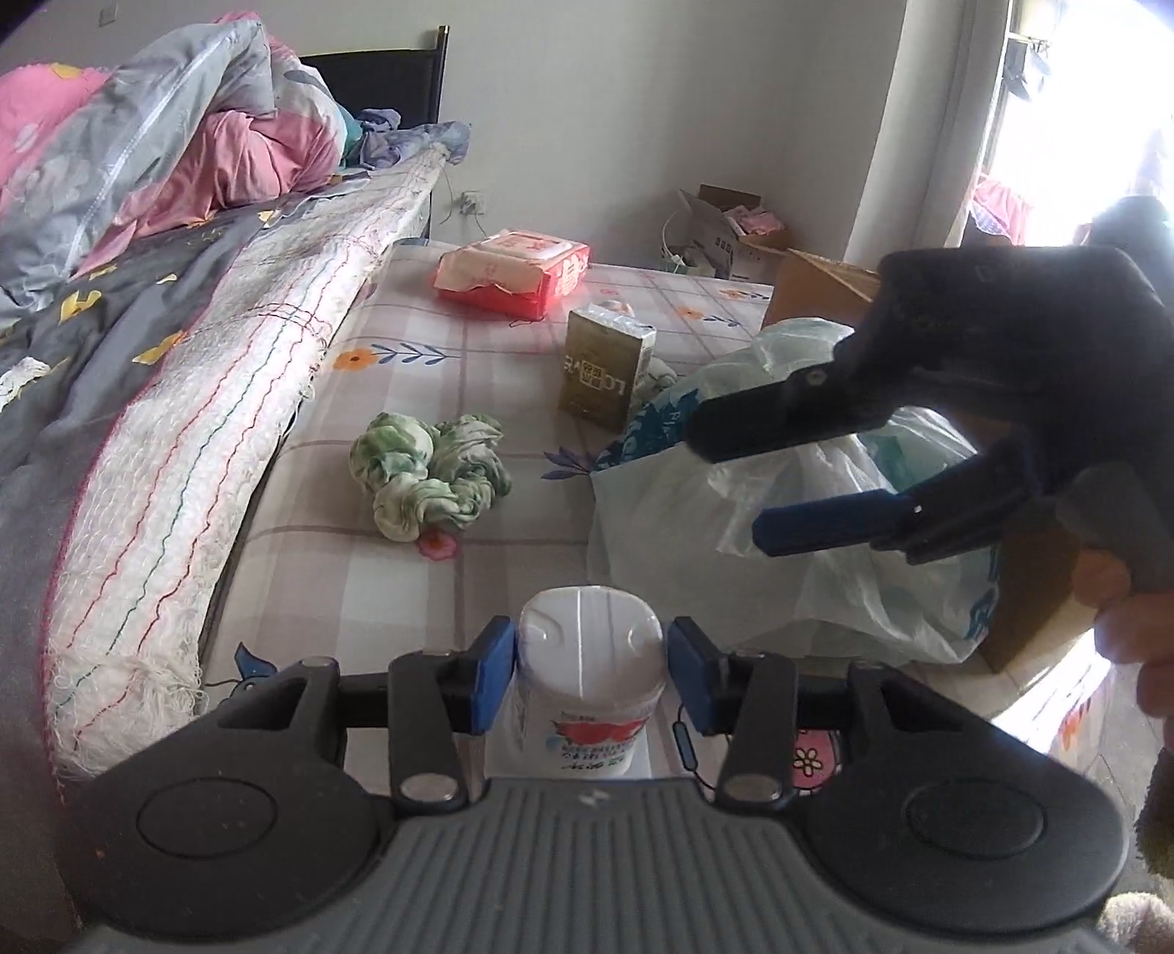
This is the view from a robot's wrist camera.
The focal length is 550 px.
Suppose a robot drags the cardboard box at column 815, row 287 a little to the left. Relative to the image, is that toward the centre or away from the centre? toward the centre
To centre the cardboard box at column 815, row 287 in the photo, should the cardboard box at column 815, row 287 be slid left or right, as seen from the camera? left
